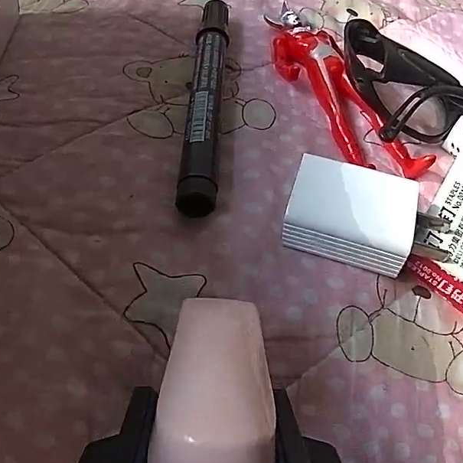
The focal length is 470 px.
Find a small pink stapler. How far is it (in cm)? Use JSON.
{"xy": [213, 412], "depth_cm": 9.1}
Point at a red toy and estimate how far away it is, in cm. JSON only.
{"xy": [324, 91], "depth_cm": 18.9}
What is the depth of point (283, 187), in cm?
17.0
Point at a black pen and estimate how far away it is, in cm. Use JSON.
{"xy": [202, 106], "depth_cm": 17.2}
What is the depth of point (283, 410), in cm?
10.5
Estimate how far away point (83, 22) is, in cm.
21.3
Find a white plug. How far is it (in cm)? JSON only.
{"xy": [351, 213], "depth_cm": 14.3}
